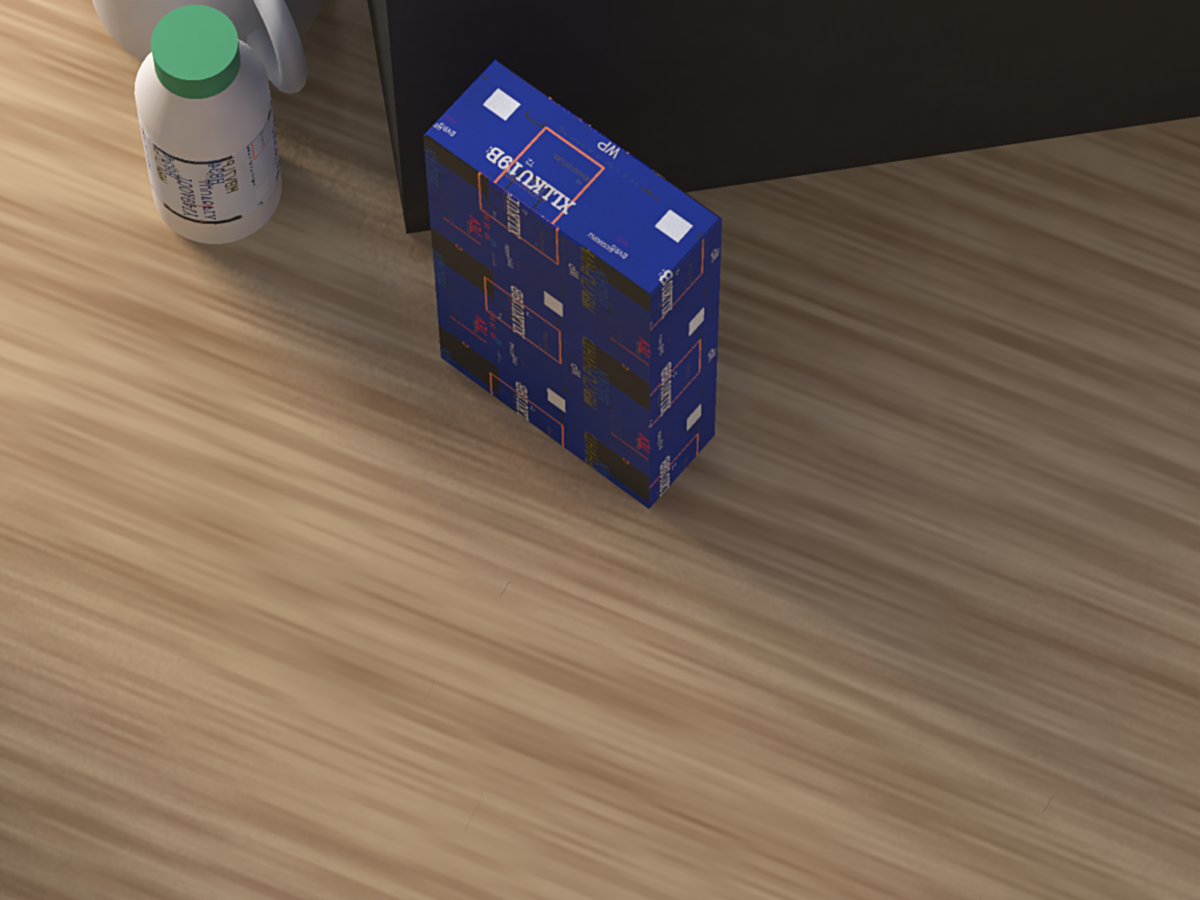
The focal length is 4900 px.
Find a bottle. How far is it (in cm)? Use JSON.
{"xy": [207, 128], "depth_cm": 169.5}
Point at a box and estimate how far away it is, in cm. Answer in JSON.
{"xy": [574, 282], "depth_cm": 160.5}
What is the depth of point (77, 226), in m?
1.767
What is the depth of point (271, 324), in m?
1.749
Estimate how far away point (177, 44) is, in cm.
168.1
